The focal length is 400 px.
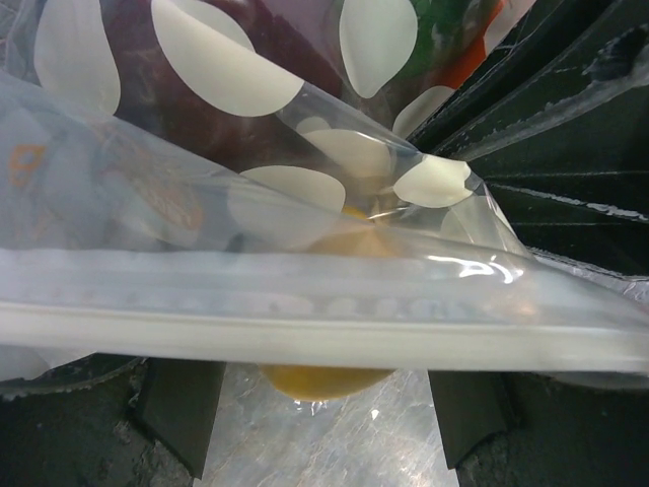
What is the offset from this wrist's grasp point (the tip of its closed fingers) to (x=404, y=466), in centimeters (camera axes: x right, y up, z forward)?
(3.8, -9.0, 4.2)

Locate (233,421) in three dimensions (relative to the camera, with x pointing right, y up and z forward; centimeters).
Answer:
(-3.9, -7.2, 15.8)

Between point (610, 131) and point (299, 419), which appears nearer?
point (610, 131)

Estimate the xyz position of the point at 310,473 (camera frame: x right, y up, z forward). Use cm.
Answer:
(-0.9, -10.1, 17.2)

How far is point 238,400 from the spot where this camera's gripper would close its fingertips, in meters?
0.06

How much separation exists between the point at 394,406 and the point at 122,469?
5.51 inches

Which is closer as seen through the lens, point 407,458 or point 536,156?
point 536,156

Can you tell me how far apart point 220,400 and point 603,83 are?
156 mm

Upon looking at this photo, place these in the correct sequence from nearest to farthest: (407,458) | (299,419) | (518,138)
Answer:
1. (518,138)
2. (299,419)
3. (407,458)

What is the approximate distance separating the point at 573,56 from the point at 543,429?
6.7 cm

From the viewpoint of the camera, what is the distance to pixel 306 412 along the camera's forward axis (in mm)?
170

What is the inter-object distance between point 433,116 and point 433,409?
14.7 cm

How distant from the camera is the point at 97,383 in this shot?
67mm

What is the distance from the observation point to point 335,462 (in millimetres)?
176

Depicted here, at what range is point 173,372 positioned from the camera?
9.2cm

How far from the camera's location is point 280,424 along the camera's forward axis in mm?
166

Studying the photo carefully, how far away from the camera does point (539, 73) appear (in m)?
0.08

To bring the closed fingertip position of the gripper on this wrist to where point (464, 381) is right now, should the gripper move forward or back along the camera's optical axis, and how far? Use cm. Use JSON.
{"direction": "back", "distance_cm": 5.0}

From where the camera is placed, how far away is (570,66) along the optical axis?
0.245ft

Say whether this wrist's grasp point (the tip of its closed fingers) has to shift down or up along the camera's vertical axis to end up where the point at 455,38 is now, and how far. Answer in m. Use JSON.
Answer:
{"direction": "up", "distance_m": 0.083}

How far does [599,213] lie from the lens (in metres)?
0.10

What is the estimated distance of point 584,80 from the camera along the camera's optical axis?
0.07 meters

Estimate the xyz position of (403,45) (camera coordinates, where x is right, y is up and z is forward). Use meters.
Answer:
(0.022, 0.061, 0.121)

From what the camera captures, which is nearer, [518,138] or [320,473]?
[518,138]

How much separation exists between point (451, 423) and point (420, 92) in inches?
4.09

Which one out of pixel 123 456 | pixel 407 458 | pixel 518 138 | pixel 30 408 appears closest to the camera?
pixel 30 408
